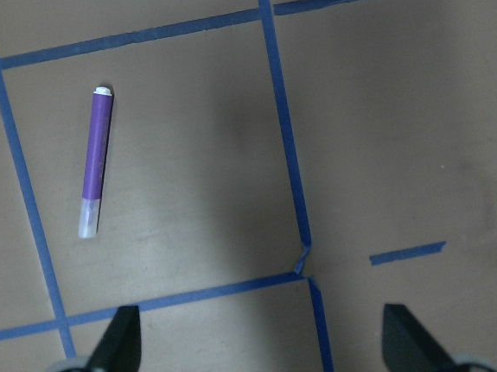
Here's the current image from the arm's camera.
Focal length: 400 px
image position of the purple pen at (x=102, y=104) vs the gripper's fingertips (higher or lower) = higher
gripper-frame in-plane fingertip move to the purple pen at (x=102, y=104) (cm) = left 12.4; up 9.1
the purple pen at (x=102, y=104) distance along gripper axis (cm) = 19.4
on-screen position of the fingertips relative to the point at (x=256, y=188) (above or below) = below
